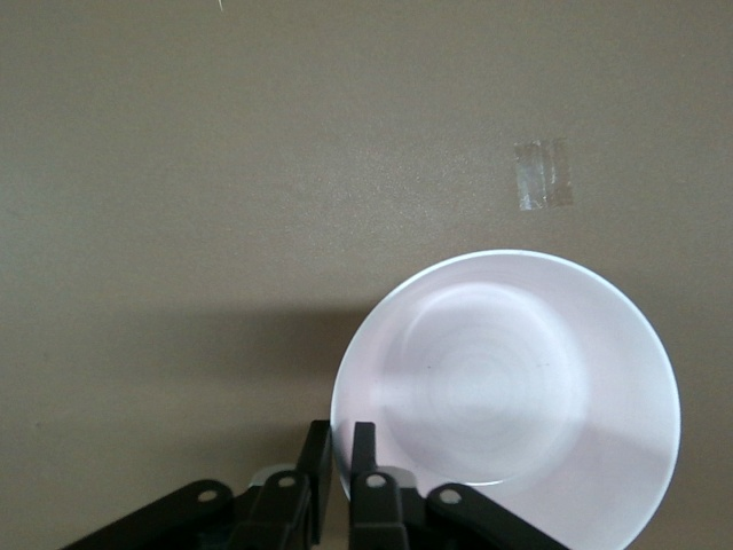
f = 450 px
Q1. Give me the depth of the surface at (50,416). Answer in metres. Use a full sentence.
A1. Relative to the camera, the surface at (50,416) sits at a depth of 0.199 m.

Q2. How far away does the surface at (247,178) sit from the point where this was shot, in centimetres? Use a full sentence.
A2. Relative to the camera, the surface at (247,178) sits at a depth of 19.4 cm.

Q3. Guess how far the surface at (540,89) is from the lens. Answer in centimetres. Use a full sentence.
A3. The surface at (540,89) appears at a camera distance of 19.0 cm.

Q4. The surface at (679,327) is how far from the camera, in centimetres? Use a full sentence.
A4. The camera is separated from the surface at (679,327) by 19.2 cm.

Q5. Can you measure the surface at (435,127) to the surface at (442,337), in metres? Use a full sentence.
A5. A straight line from the surface at (435,127) to the surface at (442,337) would be 0.091 m long.

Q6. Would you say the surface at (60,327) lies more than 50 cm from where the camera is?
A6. no

